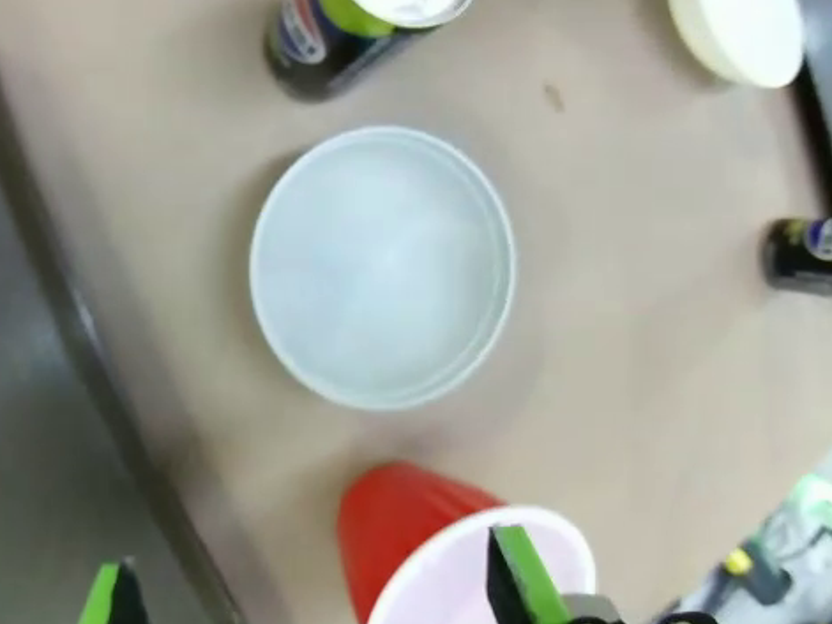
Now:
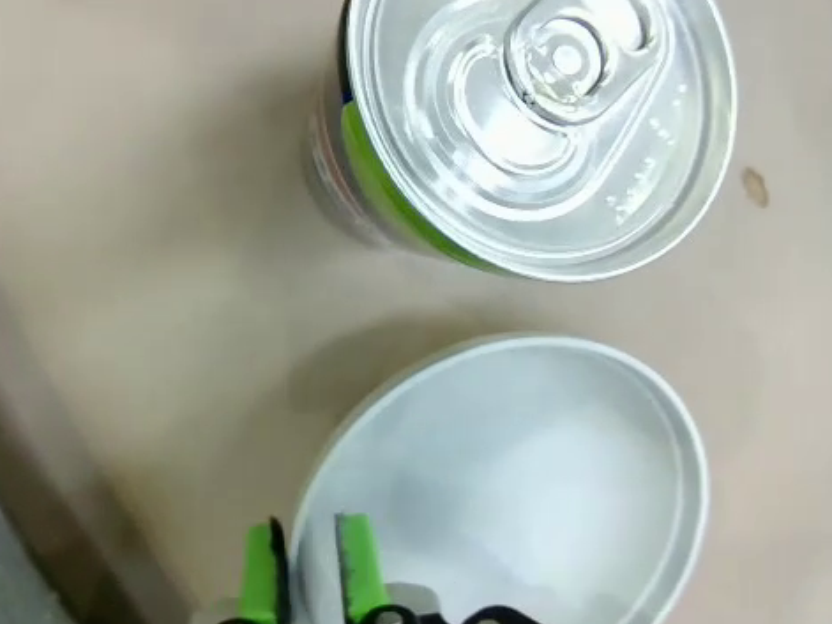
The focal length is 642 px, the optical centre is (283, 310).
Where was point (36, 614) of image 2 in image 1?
[46, 357]
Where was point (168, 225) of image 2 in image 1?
[178, 79]
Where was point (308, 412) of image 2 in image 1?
[257, 202]
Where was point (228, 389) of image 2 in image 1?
[207, 183]
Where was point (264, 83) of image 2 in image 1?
[243, 4]
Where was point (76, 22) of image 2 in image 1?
out of view
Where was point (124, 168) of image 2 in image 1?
[153, 43]
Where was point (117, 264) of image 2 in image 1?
[143, 99]
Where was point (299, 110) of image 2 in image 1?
[263, 21]
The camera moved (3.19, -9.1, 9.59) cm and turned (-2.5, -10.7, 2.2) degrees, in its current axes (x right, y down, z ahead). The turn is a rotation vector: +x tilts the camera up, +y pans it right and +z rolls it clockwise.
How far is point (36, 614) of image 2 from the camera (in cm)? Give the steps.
Same point in image 1: (46, 357)
Lens distortion: too large to triangulate
Depth by eye ≈ 18.9 cm
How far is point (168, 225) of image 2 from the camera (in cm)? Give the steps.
Same point in image 1: (178, 79)
Lens distortion: too large to triangulate
Depth by eye ≈ 17.6 cm
